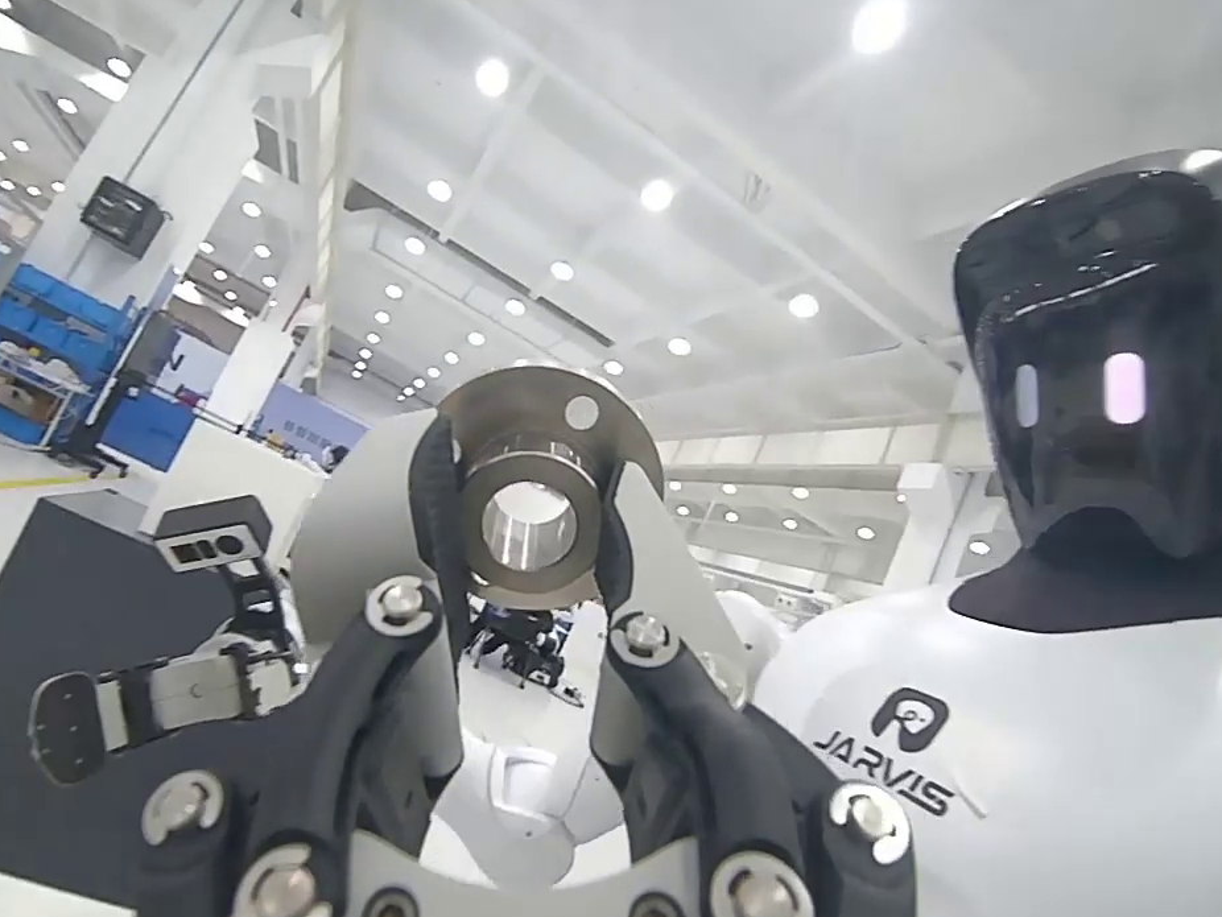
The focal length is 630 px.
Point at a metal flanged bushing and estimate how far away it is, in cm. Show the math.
Pixel: (546, 441)
Edge pixels: (537, 368), (580, 600)
Span in the image = √((580 - 537)² + (600 - 368)²) = 236 px
Actual span ≈ 5.1 cm
Depth = focal length × actual span / span in the image = 630 × 5.1 / 236 = 13.6 cm
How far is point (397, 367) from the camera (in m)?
8.268
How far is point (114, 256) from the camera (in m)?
5.458
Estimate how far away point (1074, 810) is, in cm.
23.7
